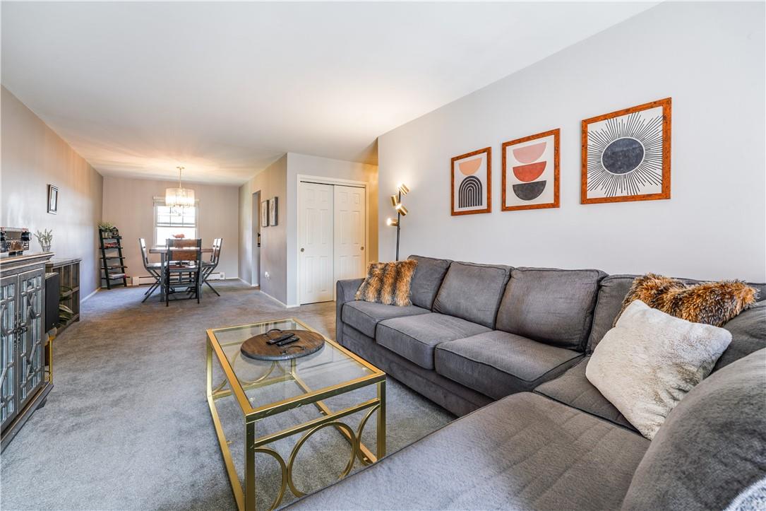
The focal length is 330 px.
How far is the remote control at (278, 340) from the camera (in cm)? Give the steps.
Opposite edges: (266, 344), (294, 334)
True size across the view ≈ 16.9 cm
Size in the image = √((294 - 266)² + (344 - 334)²) = 30 px
Depth = focal length × true size / size in the image = 330 × 16.9 / 30 = 185.9 cm
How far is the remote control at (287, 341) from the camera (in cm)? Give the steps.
Opposite edges: (276, 345), (298, 337)
True size across the view ≈ 13.7 cm
Size in the image = √((298 - 276)² + (345 - 337)²) = 23 px
Depth = focal length × true size / size in the image = 330 × 13.7 / 23 = 196.6 cm
